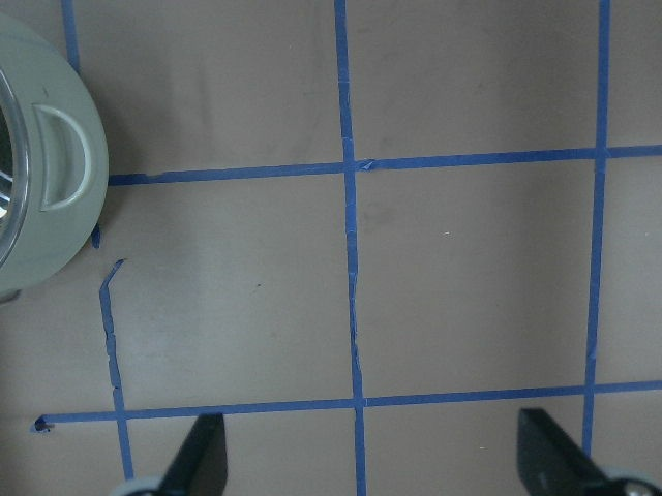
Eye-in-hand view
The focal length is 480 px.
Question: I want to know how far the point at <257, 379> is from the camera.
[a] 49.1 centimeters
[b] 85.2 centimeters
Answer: [a]

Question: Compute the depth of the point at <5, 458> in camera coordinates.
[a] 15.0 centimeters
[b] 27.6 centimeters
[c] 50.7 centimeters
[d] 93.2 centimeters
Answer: [c]

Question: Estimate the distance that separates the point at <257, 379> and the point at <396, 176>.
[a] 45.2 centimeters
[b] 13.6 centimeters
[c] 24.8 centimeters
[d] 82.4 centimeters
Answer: [c]

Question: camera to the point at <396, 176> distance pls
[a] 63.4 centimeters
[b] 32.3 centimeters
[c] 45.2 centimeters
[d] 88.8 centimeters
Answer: [c]

